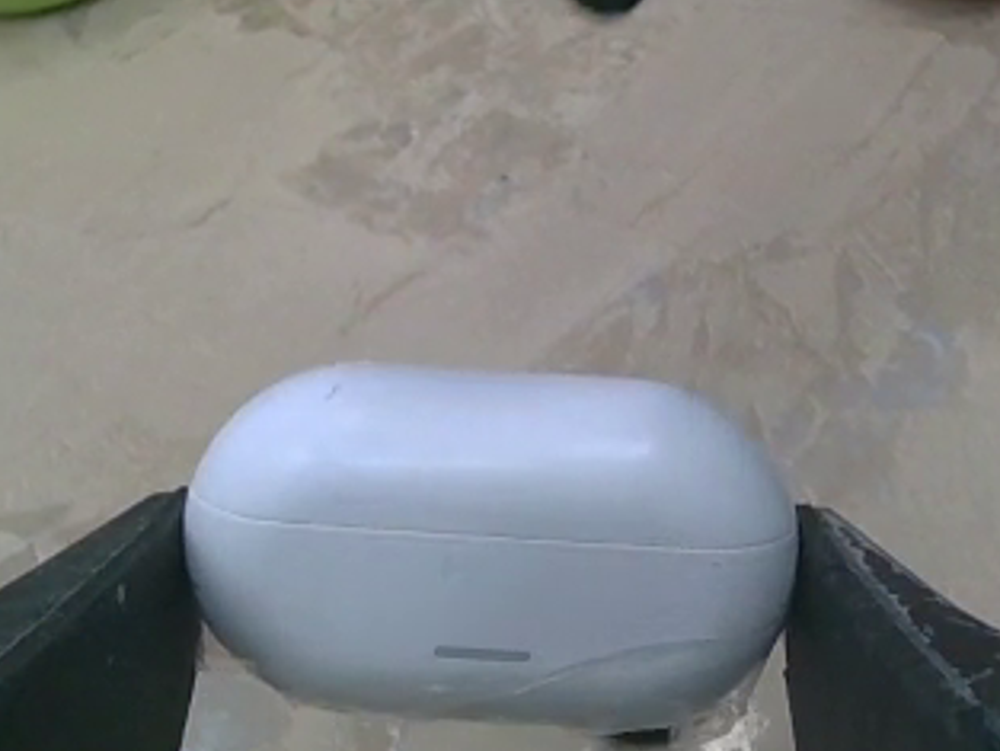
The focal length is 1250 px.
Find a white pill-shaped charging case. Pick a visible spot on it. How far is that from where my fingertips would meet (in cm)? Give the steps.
Where the fingertips would meet: at (491, 555), depth ≈ 14.8 cm
White pill-shaped charging case: at (484, 538), depth ≈ 12.7 cm
Ahead = object depth - fingertip depth = 12.7 - 14.8 = -2.1 cm
Right of the fingertips ≈ 0.0 cm
Down from the fingertips ≈ -0.5 cm
Total distance = √(ahead² + right² + down²) = √((-2.1)² + 0.0² + (-0.5)²) = 2.2 cm
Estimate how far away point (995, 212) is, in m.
0.379
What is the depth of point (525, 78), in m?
0.453
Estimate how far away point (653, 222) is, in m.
0.390
